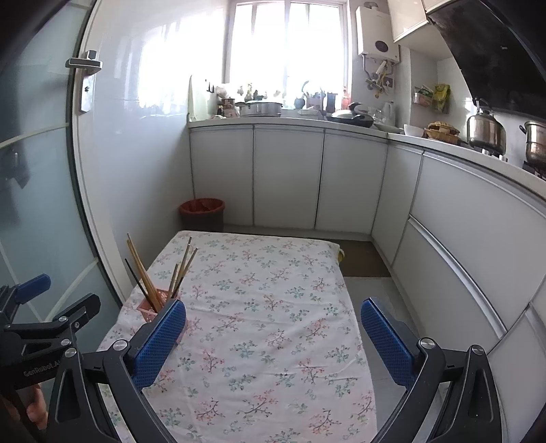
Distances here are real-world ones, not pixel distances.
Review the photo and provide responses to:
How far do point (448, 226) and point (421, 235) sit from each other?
0.186 metres

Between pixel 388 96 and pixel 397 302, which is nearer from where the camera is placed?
pixel 397 302

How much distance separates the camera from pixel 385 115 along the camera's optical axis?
125.2cm

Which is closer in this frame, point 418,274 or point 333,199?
point 418,274

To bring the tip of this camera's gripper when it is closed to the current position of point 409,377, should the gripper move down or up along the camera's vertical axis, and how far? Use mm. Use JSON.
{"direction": "down", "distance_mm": 19}

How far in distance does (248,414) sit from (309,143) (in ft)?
3.973

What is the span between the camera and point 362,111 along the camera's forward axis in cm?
115.6

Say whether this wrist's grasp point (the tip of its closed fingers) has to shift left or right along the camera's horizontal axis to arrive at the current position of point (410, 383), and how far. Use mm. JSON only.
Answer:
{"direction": "right", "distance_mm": 53}

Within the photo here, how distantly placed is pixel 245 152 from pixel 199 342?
104.6 cm

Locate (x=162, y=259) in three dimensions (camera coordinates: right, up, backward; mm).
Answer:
(-380, -68, -645)

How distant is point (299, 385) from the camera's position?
326 millimetres

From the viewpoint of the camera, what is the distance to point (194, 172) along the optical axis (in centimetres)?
122.4

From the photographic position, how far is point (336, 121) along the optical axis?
1.131 metres

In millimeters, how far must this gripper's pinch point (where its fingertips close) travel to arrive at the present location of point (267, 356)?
329

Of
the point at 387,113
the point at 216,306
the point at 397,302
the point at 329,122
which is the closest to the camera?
the point at 216,306

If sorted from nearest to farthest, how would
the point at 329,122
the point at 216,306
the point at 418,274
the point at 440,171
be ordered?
the point at 216,306 → the point at 440,171 → the point at 418,274 → the point at 329,122

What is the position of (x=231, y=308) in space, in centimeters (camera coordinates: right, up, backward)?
(-10.5, -17.3, -49.9)

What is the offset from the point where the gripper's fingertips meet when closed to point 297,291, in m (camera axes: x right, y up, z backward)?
(0.063, -0.105, -0.432)

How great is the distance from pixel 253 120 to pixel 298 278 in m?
0.914

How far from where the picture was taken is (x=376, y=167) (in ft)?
3.685

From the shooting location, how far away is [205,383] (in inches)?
12.54

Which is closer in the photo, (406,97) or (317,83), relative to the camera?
(406,97)

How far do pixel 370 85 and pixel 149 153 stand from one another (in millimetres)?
1691

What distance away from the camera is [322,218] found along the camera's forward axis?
4.362 ft

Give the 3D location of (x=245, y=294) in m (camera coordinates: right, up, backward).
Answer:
(-0.076, -0.146, -0.544)

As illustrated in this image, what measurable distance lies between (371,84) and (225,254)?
1735 millimetres

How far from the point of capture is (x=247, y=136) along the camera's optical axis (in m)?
1.097
